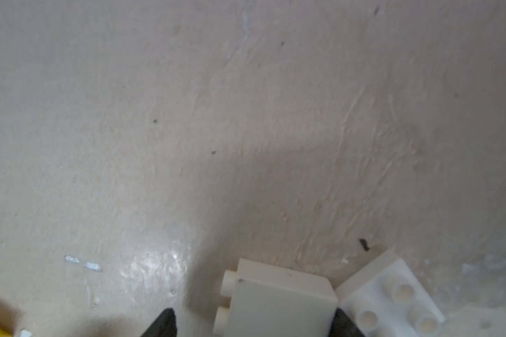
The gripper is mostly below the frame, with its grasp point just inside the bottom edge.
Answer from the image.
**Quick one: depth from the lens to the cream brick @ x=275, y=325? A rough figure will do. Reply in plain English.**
Roughly 89 mm.

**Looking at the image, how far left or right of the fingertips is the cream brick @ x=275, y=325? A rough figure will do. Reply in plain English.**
Estimate: 9 mm to the right.

